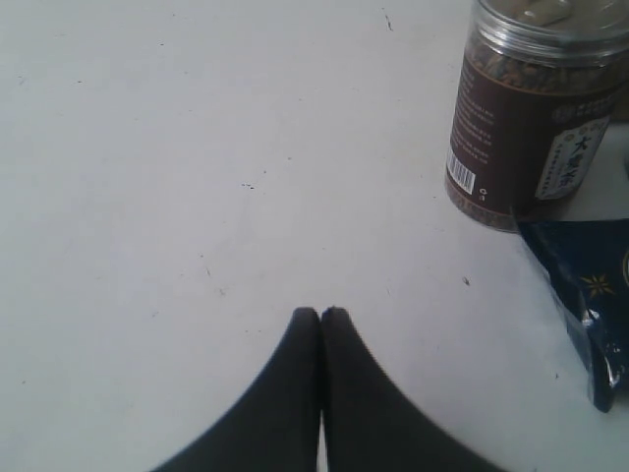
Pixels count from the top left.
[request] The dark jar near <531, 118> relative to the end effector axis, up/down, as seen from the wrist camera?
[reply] 3.6 cm up in the wrist view.
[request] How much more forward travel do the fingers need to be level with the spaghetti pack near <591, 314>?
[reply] Close to 8.1 cm.
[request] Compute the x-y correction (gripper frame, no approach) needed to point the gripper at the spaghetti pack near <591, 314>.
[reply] The gripper should go 11.8 cm right and 4.2 cm down.
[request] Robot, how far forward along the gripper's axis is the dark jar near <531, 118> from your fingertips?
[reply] The dark jar near <531, 118>: 11.7 cm.
